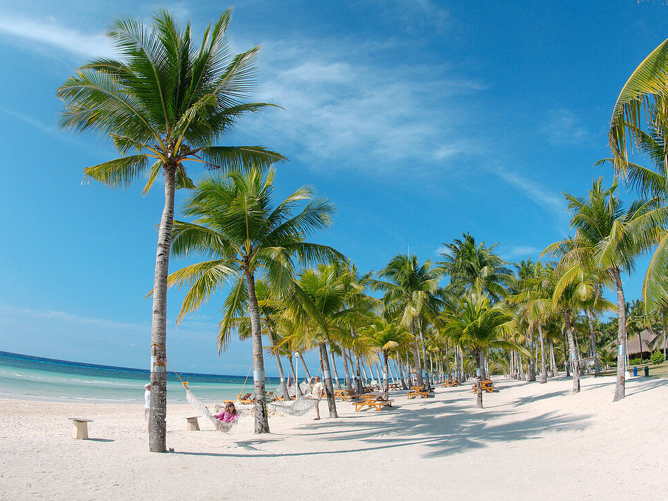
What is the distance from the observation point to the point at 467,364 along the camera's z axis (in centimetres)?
6785

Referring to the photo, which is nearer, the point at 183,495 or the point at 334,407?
the point at 183,495

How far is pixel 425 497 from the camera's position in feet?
17.9

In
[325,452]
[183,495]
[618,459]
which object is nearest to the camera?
[183,495]

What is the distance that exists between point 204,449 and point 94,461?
7.06ft

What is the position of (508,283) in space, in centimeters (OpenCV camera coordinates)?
(1261, 238, 3155)

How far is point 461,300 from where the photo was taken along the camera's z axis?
55.9ft

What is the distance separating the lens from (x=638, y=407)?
1022 centimetres

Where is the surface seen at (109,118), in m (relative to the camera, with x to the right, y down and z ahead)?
(-4.37, -2.56, 8.63)

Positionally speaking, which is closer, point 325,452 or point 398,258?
point 325,452

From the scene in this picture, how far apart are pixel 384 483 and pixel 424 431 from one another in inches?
215

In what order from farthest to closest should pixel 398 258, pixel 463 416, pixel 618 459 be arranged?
pixel 398 258
pixel 463 416
pixel 618 459

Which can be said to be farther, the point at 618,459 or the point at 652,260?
the point at 652,260

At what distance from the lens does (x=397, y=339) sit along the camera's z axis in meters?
24.8

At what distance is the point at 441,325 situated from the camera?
27.8 m

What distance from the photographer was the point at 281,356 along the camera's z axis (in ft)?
89.6

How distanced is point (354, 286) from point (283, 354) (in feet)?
24.5

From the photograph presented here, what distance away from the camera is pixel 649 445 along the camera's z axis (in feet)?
24.5

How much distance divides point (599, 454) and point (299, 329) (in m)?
7.83

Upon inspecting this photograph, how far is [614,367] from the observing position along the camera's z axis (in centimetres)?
4614

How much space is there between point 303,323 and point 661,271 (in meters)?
8.49

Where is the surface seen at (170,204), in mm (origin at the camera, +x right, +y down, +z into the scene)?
(-3130, -876, 8467)

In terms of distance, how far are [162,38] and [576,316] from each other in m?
25.2
